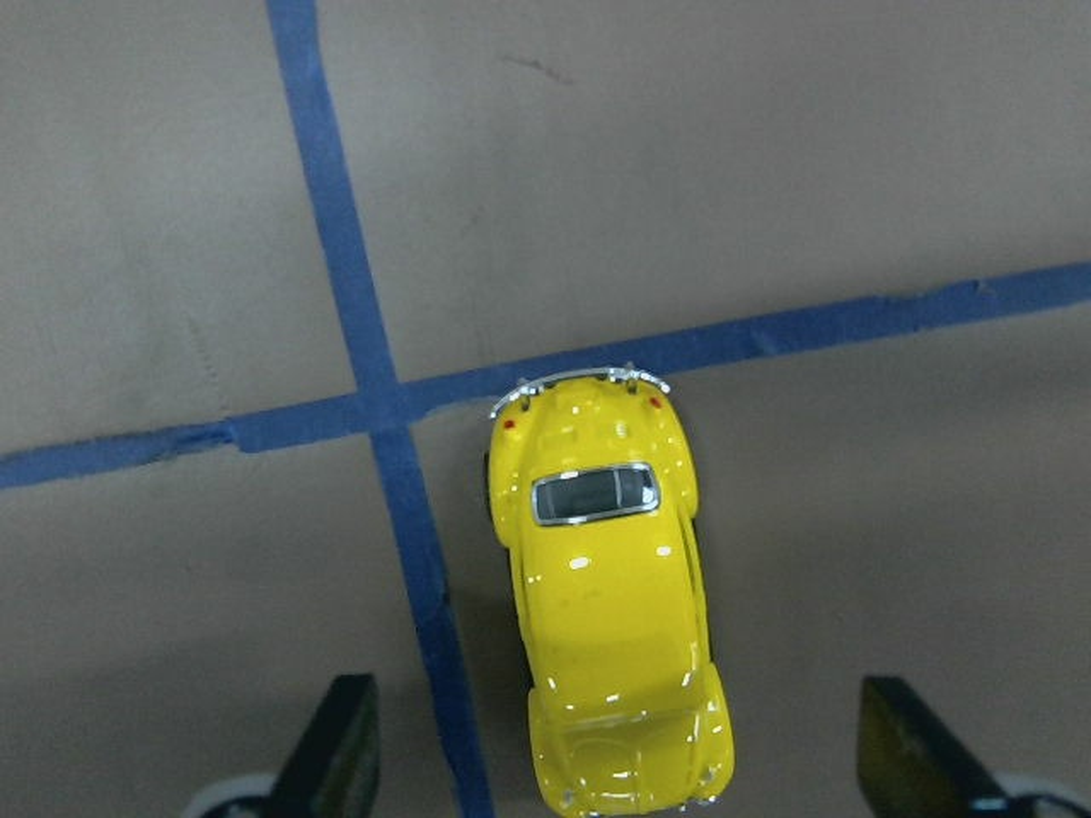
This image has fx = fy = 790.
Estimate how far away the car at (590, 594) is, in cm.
17.3
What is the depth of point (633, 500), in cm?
16.6
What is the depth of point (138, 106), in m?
0.184
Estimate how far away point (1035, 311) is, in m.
0.190
